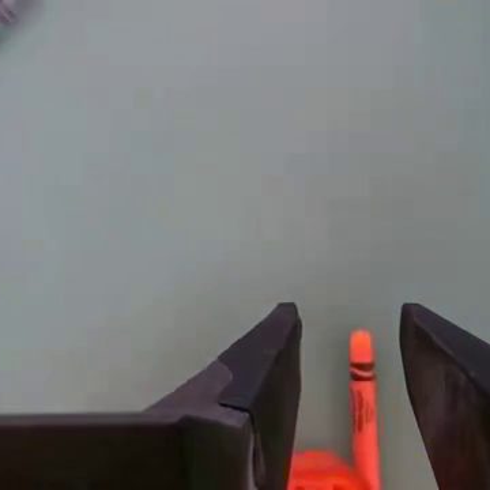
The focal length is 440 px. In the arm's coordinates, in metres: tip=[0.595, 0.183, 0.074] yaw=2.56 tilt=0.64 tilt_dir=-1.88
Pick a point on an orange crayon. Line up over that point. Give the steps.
Orange crayon: at (364, 385)
Where the gripper would land: (363, 336)
Error right in the image ≈ 0.000 m
Error up in the image ≈ -0.016 m
Image right, in the arm's axes = (cos(yaw), sin(yaw)) = (cos(2.56), sin(2.56)) = (-0.836, 0.549)
Image up, in the arm's axes = (-sin(yaw), cos(yaw)) = (-0.549, -0.836)
Move = error right * image right + error up * image up = 0.000 * (-0.836, 0.549) + (-0.016) * (-0.549, -0.836) = (0.009, 0.013) m
New position = tip + move = (0.595, 0.183) + (0.009, 0.013) = (0.604, 0.196) m
Length of the move = sqrt(0.009^2 + 0.013^2) = 0.016 m
Lined up to begin with (within 0.02 m)? 0.016 < 0.02, so yes
